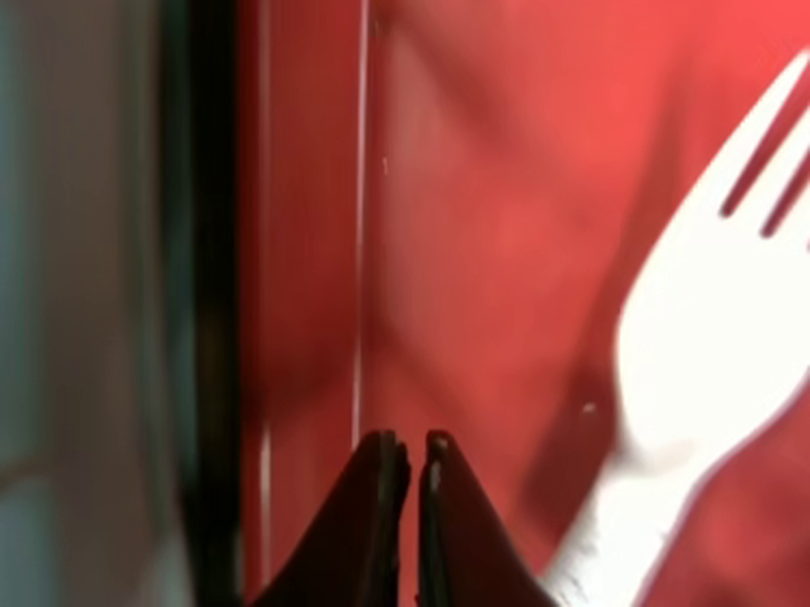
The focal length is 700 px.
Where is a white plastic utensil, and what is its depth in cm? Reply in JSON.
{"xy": [737, 303], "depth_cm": 9.9}
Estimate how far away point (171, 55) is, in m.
0.094
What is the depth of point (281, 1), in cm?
10.0
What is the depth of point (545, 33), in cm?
10.2
